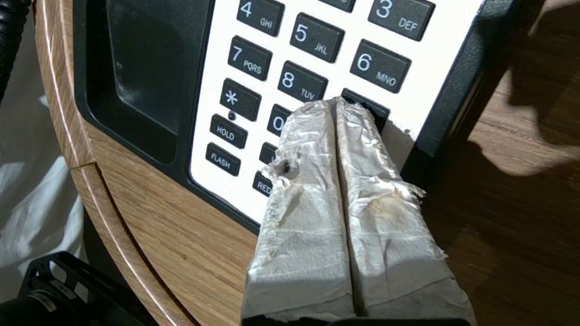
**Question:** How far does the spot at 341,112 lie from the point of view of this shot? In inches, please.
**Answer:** 4.7

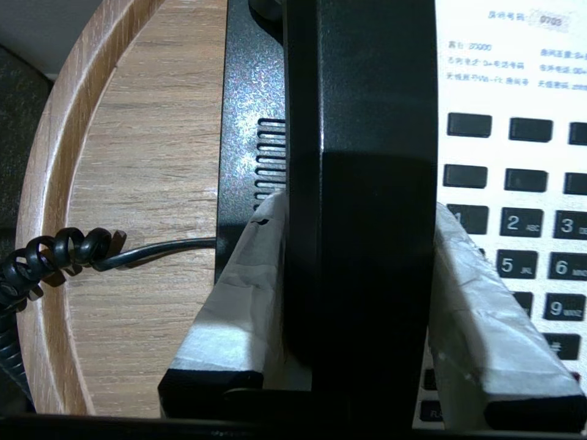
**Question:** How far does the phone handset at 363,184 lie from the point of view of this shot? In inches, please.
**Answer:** 4.0

